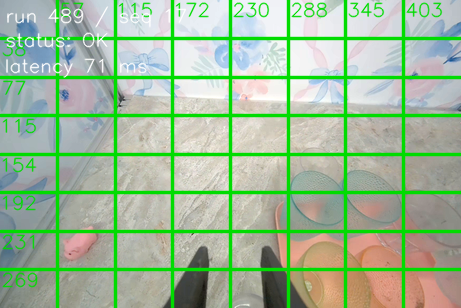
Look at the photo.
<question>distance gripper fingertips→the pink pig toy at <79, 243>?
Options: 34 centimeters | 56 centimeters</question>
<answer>34 centimeters</answer>
